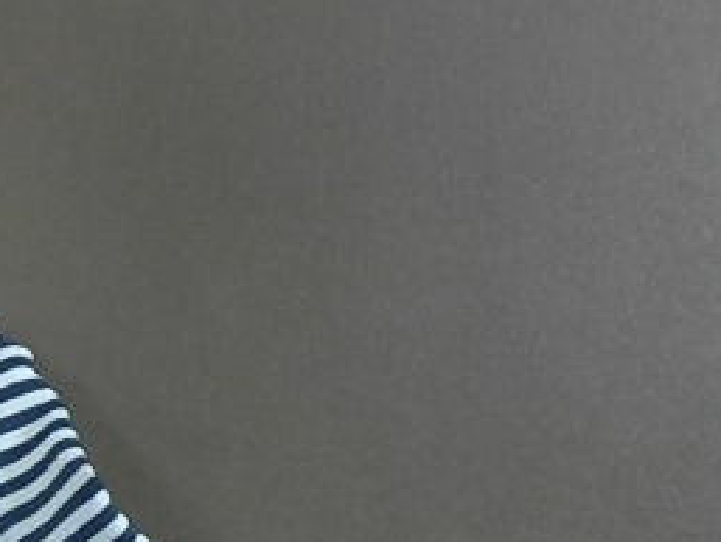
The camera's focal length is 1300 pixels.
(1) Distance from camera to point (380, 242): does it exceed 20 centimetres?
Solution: Yes
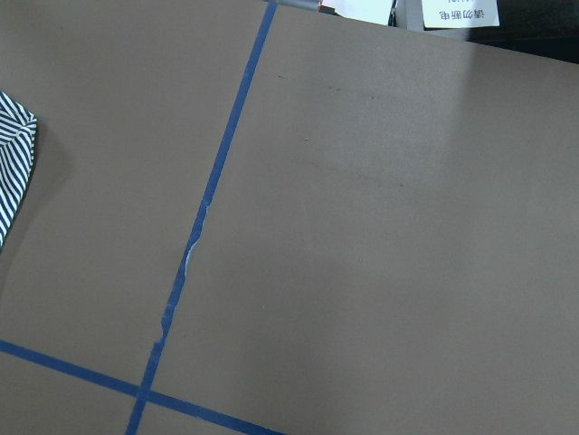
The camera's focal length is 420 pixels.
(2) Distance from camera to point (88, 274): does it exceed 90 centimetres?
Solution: No
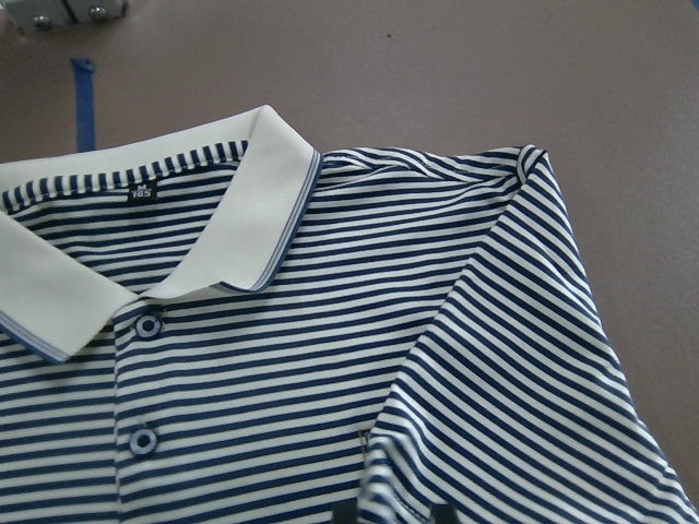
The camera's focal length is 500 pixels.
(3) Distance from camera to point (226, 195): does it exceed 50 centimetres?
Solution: No
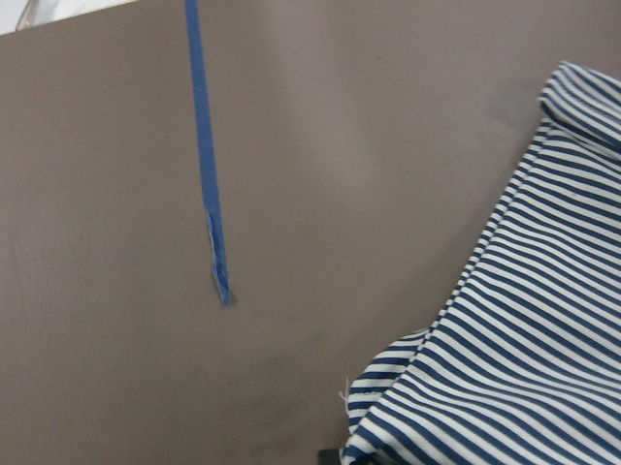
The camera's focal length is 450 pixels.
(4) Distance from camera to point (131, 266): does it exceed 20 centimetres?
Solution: Yes
